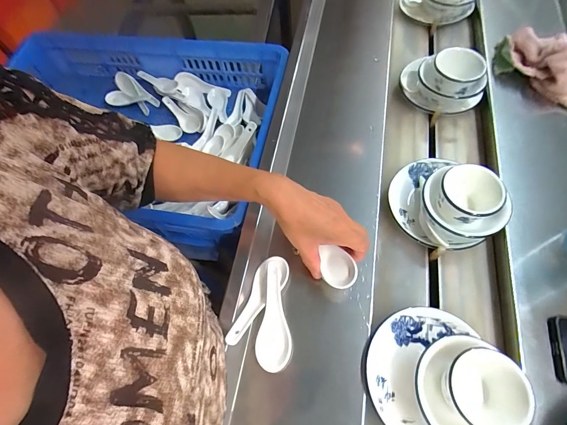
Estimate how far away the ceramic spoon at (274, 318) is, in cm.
37.1
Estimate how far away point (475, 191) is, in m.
0.393
